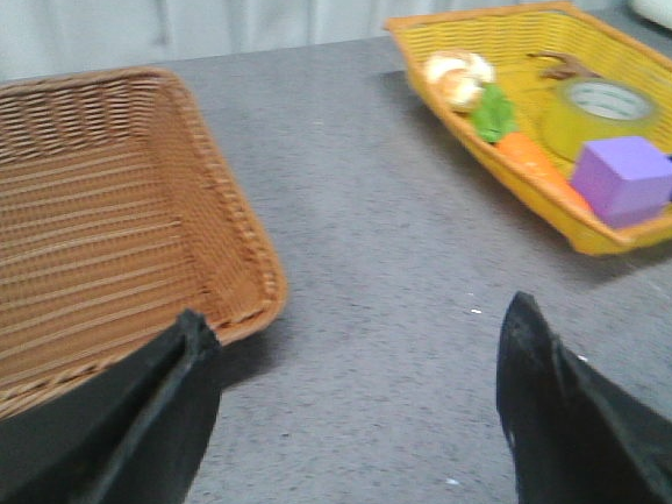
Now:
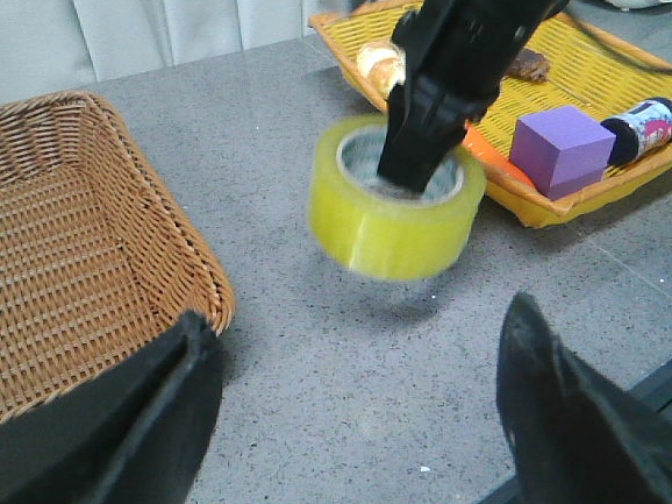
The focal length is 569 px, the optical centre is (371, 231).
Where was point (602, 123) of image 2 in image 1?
[669, 158]
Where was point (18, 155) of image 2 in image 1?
[90, 123]
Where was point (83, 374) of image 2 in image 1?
[132, 341]
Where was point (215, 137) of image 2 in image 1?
[277, 128]
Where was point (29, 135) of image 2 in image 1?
[103, 105]
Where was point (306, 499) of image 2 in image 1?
[332, 496]
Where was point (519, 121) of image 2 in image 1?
[583, 146]
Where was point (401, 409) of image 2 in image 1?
[434, 419]
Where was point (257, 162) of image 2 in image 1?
[315, 156]
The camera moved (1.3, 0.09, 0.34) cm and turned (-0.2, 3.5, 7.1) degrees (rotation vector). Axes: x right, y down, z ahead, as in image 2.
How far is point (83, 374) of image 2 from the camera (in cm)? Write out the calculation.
Same point in image 1: (132, 341)
Lens distortion: small
Corrected for the turn = (132, 341) rotated by (0.2, -3.5, -7.1) degrees = (106, 374)
Parallax in x = 106 - 83 = 23 px
Pixels from centre = 106 - 371 = -265 px
Depth = (focal length * move right - pixels from centre * move ahead) / parallax = (569 * 1.3 - (-265) * 0.34) / 23 = (739.7 - (-90.1)) / 23 = 829.8 / 23 = 36.1 cm
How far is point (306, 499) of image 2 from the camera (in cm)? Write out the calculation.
Same point in image 1: (332, 496)
Lens distortion: small
Corrected for the turn = (332, 496) rotated by (0.2, -3.5, -7.1) degrees = (330, 500)
Parallax in x = 330 - 306 = 24 px
Pixels from centre = 330 - 371 = -41 px
Depth = (focal length * move right - pixels from centre * move ahead) / parallax = (569 * 1.3 - (-41) * 0.34) / 24 = (739.7 - (-13.94)) / 24 = 753.64 / 24 = 31.4 cm
